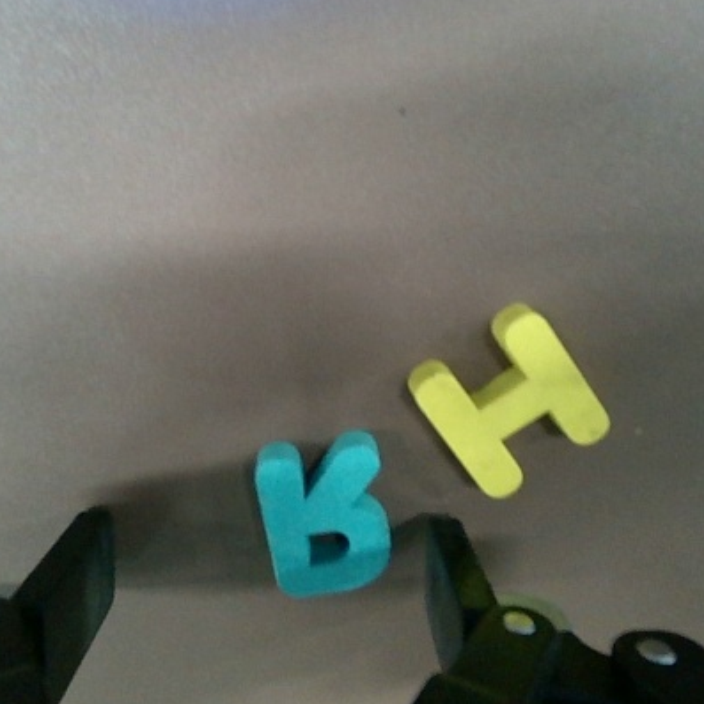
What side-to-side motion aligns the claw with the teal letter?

1.4 cm right

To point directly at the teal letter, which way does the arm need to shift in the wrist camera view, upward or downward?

up

